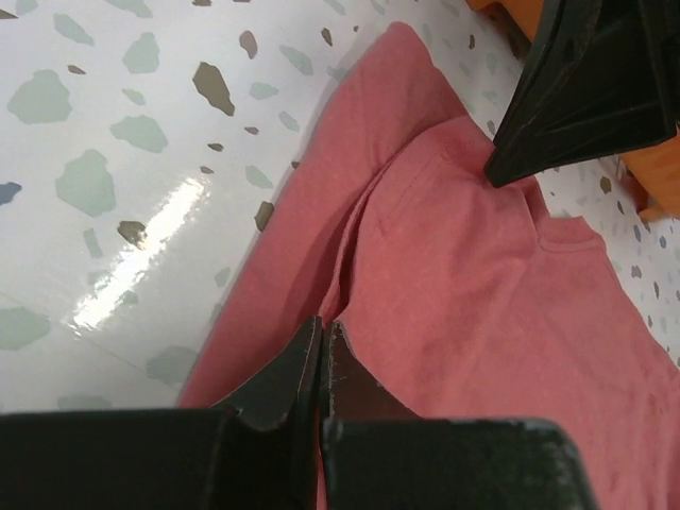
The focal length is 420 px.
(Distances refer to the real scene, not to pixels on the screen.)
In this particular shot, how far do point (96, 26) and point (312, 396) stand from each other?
0.165 metres

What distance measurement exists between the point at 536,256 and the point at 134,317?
24.0 centimetres

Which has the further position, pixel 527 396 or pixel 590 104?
pixel 527 396

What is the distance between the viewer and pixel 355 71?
20.6cm

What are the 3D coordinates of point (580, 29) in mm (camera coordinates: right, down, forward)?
(84, -83, 148)

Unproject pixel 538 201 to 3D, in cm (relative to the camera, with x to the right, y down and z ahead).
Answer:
(12.4, -3.7, 26.7)

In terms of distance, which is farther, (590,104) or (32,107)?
(590,104)

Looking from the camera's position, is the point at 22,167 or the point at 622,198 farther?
the point at 622,198

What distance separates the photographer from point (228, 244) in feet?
0.551

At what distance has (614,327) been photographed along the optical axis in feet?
1.025

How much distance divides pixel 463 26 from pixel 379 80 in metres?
0.130

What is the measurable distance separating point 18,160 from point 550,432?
0.168 meters

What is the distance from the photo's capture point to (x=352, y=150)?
200mm

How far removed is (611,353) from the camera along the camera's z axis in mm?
305

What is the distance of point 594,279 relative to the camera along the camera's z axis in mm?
305

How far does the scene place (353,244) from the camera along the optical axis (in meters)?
0.194

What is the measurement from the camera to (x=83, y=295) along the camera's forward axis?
137mm

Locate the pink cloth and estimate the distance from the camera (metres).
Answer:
(477, 288), 0.225 metres
